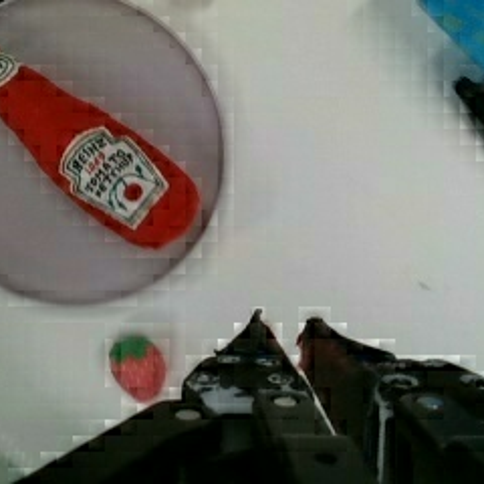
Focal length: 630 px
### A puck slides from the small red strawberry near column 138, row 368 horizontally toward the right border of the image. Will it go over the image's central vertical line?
Yes.

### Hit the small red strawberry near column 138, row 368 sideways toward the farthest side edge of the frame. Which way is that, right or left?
Right.

